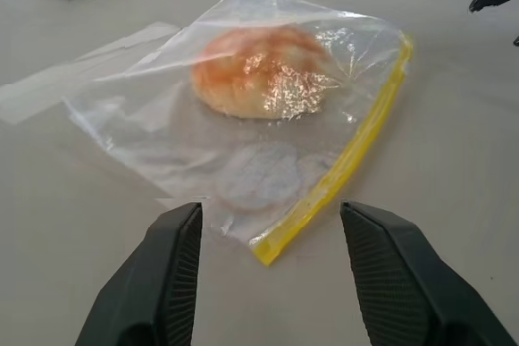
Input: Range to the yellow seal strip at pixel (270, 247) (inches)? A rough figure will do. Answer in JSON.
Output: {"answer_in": 6}
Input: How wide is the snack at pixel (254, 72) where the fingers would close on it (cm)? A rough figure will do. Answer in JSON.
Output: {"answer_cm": 9}
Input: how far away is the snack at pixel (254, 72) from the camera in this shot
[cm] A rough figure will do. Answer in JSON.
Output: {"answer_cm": 23}
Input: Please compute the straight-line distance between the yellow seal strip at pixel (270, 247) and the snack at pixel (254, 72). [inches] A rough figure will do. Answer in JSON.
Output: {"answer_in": 5}
